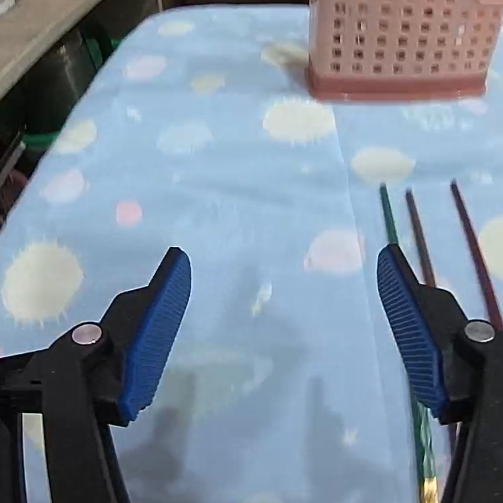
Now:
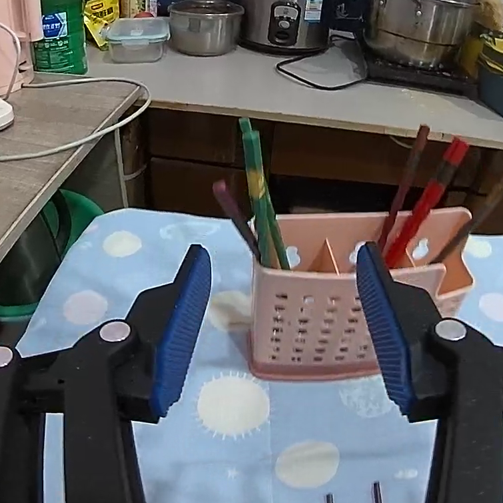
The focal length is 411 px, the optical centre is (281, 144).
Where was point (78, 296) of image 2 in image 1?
[137, 62]
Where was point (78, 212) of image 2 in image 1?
hidden
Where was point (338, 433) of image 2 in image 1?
[405, 141]
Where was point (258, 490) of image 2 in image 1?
[333, 189]
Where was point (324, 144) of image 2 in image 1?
out of view
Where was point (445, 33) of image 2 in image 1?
out of view
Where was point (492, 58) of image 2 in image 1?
out of view
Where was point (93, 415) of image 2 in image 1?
on the gripper
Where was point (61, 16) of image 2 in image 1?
out of view
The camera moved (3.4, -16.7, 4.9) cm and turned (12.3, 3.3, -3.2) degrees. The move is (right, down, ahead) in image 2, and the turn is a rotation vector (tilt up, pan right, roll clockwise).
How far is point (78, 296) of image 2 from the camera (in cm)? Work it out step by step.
In image 1: (137, 62)
Lens distortion: too large to triangulate
Estimated depth ≈ 37.4 cm
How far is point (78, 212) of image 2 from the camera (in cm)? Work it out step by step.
In image 1: hidden, so can't triangulate
Estimated depth ≈ 73.5 cm
